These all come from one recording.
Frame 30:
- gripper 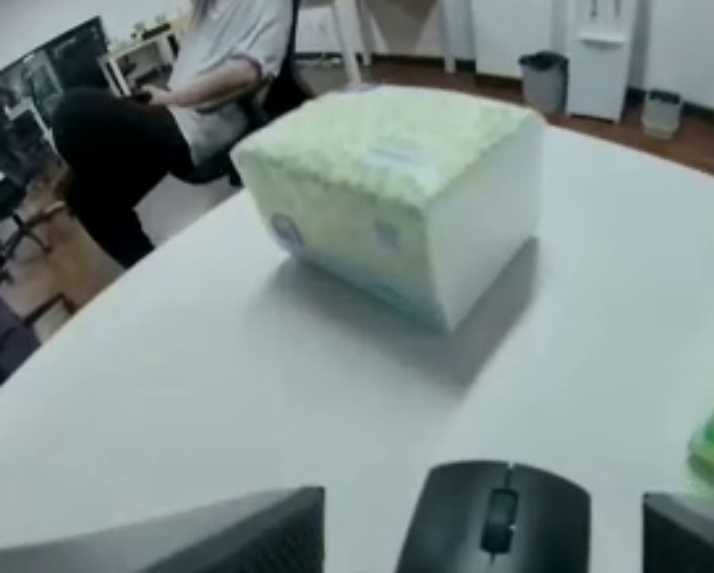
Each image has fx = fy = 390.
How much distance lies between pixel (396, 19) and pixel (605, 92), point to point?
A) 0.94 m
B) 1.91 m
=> B) 1.91 m
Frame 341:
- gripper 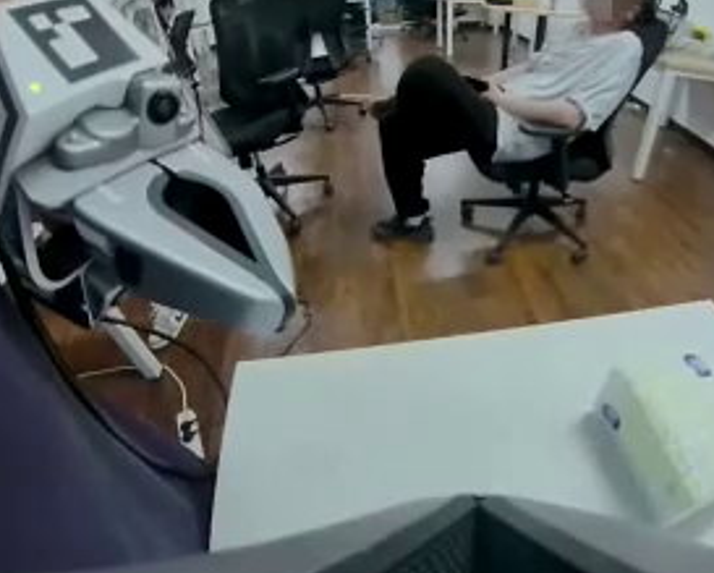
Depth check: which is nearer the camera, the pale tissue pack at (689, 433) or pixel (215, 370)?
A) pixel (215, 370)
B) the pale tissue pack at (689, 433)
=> B) the pale tissue pack at (689, 433)
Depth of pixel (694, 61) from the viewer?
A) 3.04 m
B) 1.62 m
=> B) 1.62 m
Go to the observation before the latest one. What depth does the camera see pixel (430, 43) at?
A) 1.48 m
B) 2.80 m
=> B) 2.80 m
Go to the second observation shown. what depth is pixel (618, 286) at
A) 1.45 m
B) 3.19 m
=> A) 1.45 m
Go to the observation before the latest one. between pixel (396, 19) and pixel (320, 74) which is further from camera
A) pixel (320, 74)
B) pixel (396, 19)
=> A) pixel (320, 74)
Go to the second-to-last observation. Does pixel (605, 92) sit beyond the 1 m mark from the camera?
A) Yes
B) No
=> A) Yes
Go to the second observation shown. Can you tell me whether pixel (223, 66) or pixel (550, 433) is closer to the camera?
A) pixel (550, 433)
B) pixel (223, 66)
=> A) pixel (550, 433)
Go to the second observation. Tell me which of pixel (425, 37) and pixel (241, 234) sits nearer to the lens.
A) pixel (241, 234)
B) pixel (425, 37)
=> A) pixel (241, 234)
